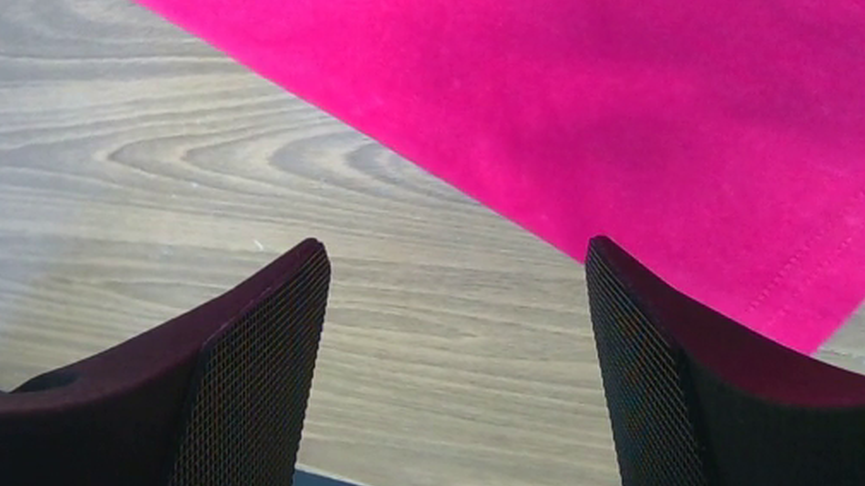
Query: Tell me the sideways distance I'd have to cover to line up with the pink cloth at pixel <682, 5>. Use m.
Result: It comes to 0.060m right.
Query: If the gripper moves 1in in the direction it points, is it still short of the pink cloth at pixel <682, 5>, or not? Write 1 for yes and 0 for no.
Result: 1
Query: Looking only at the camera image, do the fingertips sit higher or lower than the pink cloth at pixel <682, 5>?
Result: The fingertips are lower in the camera image.
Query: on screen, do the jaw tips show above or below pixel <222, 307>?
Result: In the camera image, the jaw tips are above pixel <222, 307>.
